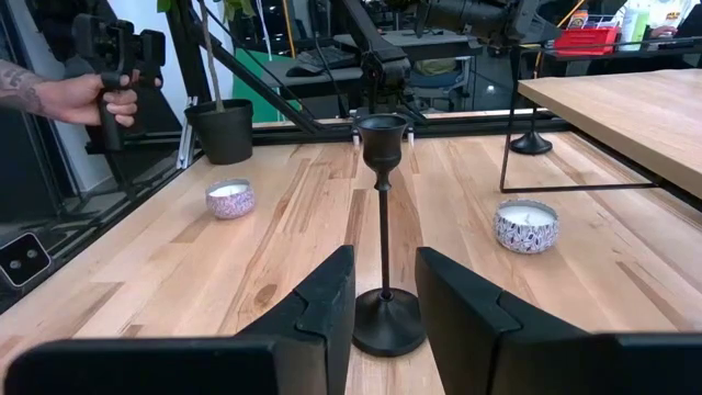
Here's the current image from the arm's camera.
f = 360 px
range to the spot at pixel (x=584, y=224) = 0.40 m
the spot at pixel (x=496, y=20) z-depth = 0.51 m
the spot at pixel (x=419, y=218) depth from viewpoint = 0.44 m
